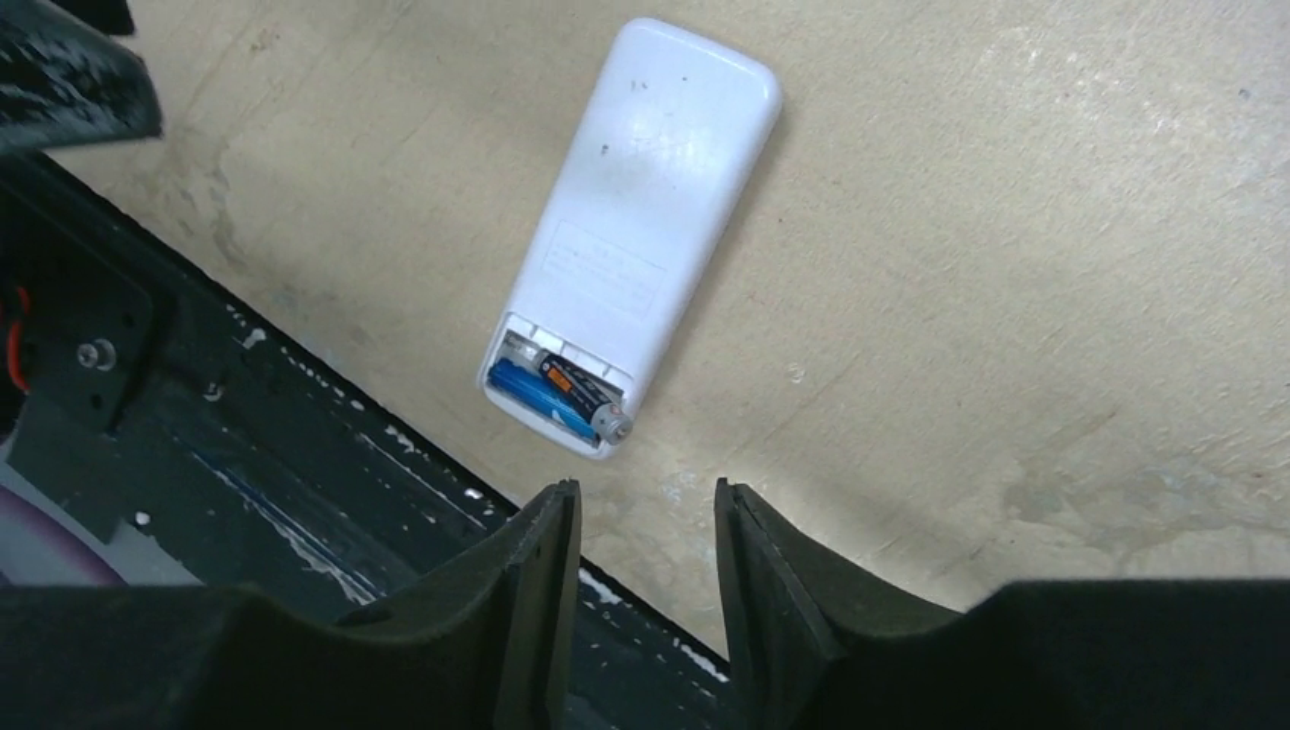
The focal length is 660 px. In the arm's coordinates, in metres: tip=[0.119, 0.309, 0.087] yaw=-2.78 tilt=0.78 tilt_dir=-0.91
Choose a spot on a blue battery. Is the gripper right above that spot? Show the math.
Blue battery: pixel (525, 387)
Spot straight below the gripper: (714, 435)
Error right in the picture ≈ -0.061 m
Error up in the picture ≈ 0.017 m
Picture right, in the arm's axes = (cos(yaw), sin(yaw)) = (cos(-2.78), sin(-2.78)) = (-0.935, -0.354)
Picture up, in the arm's axes = (-sin(yaw), cos(yaw)) = (0.354, -0.935)
Move = error right × picture right + error up × picture up = -0.061 × (-0.935, -0.354) + 0.017 × (0.354, -0.935) = (0.063, 0.006) m
New position = tip + move = (0.119, 0.309) + (0.063, 0.006) = (0.182, 0.315) m
Distance to move = √(0.063² + 0.006²) = 0.063 m
Lined up (within 0.02 m)? 0.063 ≥ 0.02, so no
